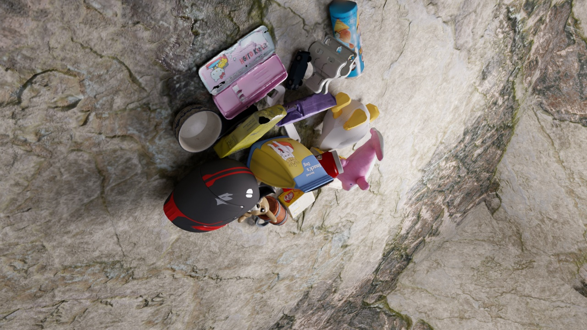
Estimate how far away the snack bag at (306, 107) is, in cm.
116.7
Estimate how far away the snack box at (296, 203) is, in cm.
147.1
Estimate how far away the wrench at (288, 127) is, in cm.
122.5
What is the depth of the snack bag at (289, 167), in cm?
119.2
